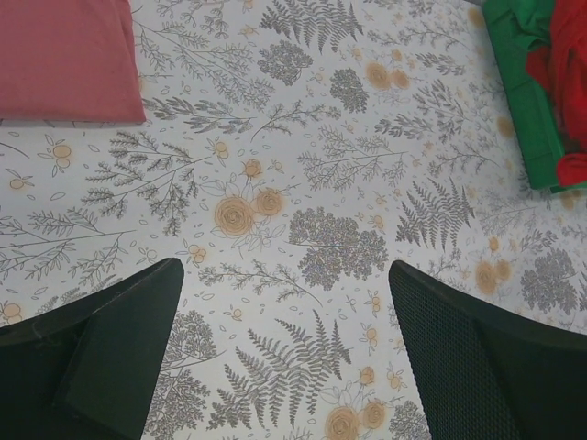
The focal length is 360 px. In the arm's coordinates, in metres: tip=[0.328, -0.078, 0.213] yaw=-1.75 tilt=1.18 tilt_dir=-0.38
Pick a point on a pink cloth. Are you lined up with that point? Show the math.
Pink cloth: pixel (68, 68)
Where the gripper would land, going straight down: (186, 293)
Error right in the picture ≈ -0.117 m
Error up in the picture ≈ 0.181 m
Picture right, in the arm's axes = (cos(yaw), sin(yaw)) = (cos(-1.75), sin(-1.75)) = (-0.178, -0.984)
Picture up, in the arm's axes = (-sin(yaw), cos(yaw)) = (0.984, -0.178)
Move = error right × picture right + error up × picture up = -0.117 × (-0.178, -0.984) + 0.181 × (0.984, -0.178) = (0.199, 0.083) m
New position = tip + move = (0.328, -0.078) + (0.199, 0.083) = (0.527, 0.005) m
Length of the move = √(0.199² + 0.083²) = 0.216 m
Lined up (within 0.02 m)? 0.216 ≥ 0.02, so no
